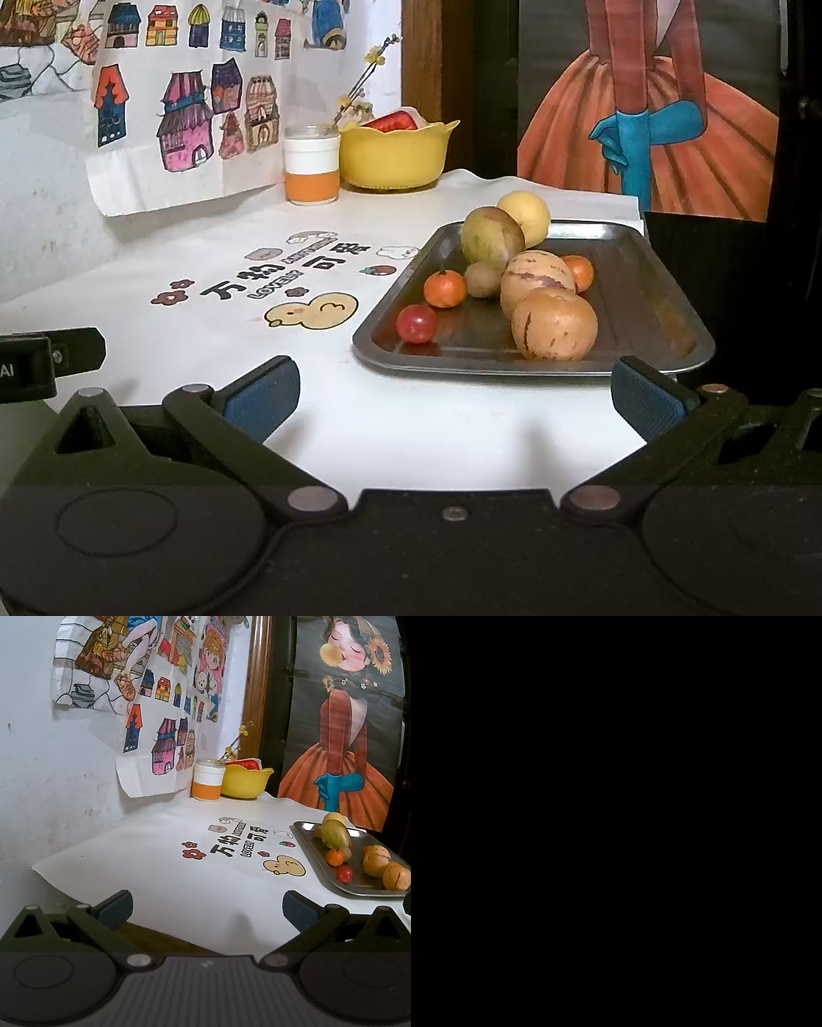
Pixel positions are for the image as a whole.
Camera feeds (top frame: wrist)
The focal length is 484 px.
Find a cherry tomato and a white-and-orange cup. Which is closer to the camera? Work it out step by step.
Cherry tomato: pixel (417, 323), depth ≈ 28.2 cm
White-and-orange cup: pixel (313, 164), depth ≈ 63.4 cm
Depths: 28.2 < 63.4
Closer to the camera: cherry tomato
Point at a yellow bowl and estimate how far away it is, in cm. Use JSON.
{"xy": [401, 156], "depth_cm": 68.8}
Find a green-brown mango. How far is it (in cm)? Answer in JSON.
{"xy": [493, 238], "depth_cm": 37.9}
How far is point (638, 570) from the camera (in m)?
0.041
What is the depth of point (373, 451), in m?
0.193
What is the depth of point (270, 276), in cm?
39.1
